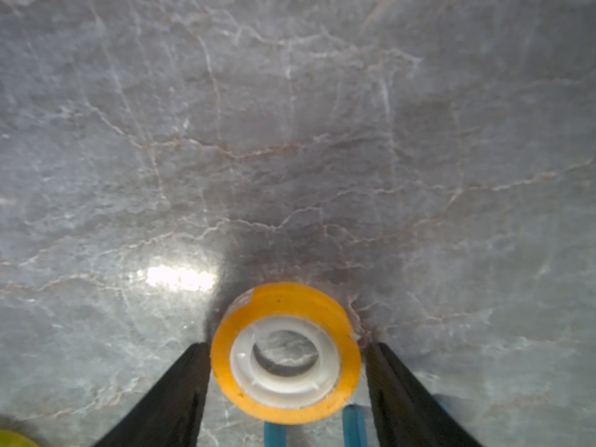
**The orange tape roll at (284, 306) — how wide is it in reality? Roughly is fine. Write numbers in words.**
fifty-three millimetres

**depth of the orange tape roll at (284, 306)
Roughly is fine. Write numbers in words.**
eighty-three millimetres

